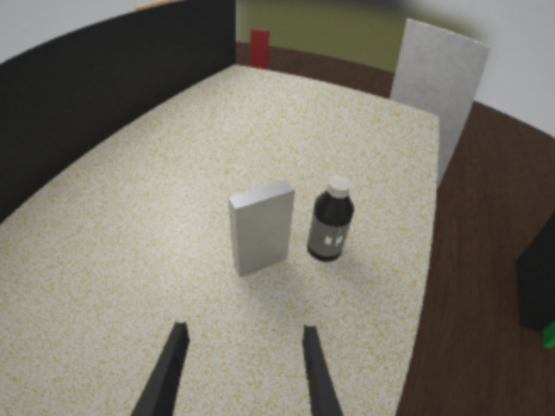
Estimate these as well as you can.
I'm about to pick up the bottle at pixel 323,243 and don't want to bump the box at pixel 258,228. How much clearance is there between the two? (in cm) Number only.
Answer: 3.6
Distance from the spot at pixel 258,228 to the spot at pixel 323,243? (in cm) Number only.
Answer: 10.7
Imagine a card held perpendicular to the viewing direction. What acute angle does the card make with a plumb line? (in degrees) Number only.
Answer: 43
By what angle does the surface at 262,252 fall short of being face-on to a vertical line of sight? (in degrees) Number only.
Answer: 90
